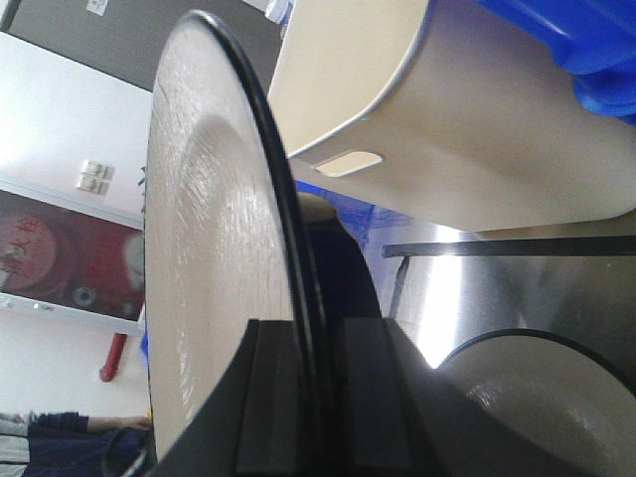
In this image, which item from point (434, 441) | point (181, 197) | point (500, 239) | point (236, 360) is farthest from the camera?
point (500, 239)

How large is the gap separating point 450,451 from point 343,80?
43.4 cm

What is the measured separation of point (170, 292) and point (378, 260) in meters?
0.456

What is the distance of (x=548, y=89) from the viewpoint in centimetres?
27.2

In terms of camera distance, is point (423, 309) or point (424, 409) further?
point (423, 309)

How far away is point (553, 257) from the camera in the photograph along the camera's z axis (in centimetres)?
41.3

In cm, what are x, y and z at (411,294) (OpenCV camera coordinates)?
(11.1, 8.5, 57.9)

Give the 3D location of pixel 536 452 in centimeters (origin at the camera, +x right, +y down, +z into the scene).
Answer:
(3.0, 3.2, 6.8)

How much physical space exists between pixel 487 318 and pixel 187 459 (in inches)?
16.90

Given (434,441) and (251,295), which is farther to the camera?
(251,295)

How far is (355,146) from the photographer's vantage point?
31.8cm

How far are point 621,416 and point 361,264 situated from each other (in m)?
0.231

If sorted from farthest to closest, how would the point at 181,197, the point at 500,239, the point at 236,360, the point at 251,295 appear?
the point at 500,239
the point at 181,197
the point at 251,295
the point at 236,360

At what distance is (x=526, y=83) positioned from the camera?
0.876 ft

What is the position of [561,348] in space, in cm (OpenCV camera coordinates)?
(15.5, 8.0, 31.4)

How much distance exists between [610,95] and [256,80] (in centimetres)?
16.7

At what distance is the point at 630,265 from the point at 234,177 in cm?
30.4

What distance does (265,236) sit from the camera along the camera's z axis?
172 mm

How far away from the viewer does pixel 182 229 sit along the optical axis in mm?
238

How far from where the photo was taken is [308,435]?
0.081 metres

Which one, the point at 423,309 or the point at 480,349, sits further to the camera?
the point at 423,309

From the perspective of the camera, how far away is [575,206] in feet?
1.205

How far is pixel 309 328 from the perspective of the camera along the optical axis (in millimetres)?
95
